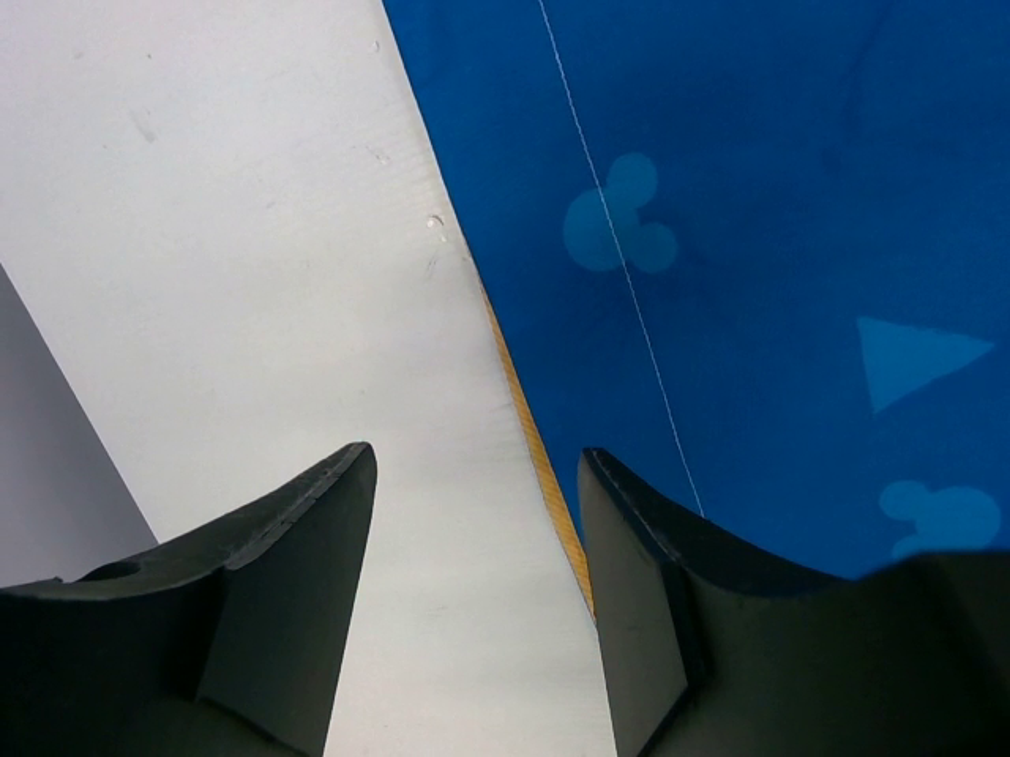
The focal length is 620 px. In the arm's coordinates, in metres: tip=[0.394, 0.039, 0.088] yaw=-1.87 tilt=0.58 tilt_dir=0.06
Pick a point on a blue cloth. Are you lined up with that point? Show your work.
Blue cloth: at (800, 197)
Where the gripper would land: (528, 374)
Error right in the image: about 0.077 m
Error up in the image: about 0.059 m
Image right, in the arm's axes = (cos(yaw), sin(yaw)) = (cos(-1.87), sin(-1.87)) = (-0.295, -0.956)
Image up, in the arm's axes = (-sin(yaw), cos(yaw)) = (0.956, -0.295)
Move = error right * image right + error up * image up = 0.077 * (-0.295, -0.956) + 0.059 * (0.956, -0.295) = (0.034, -0.091) m
New position = tip + move = (0.394, 0.039) + (0.034, -0.091) = (0.428, -0.052) m
Distance to move = sqrt(0.034^2 + (-0.091)^2) = 0.097 m
Lined up (within 0.02 m)? 0.097 >= 0.02, so no
